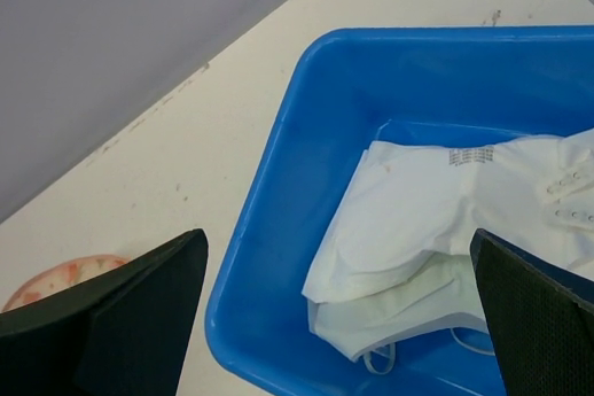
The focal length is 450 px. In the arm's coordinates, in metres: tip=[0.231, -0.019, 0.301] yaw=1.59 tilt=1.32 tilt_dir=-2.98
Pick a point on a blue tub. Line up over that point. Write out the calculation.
Blue tub: pixel (443, 87)
Spot straight below the gripper: (504, 310)
Gap right in the picture ~ -0.016 m
Gap up in the picture ~ 0.190 m
Picture right, in the arm's axes = (cos(yaw), sin(yaw)) = (cos(1.59), sin(1.59)) = (-0.019, 1.000)
Picture up, in the arm's axes = (-sin(yaw), cos(yaw)) = (-1.000, -0.019)
Move = gap right * picture right + gap up * picture up = -0.016 * (-0.019, 1.000) + 0.190 * (-1.000, -0.019) = (-0.190, -0.020) m
New position = tip + move = (0.231, -0.019) + (-0.190, -0.020) = (0.041, -0.039) m
Distance to move = sqrt((-0.190)**2 + (-0.020)**2) = 0.191 m
Lined up before the move (within 0.02 m)? 0.191 >= 0.02, so no
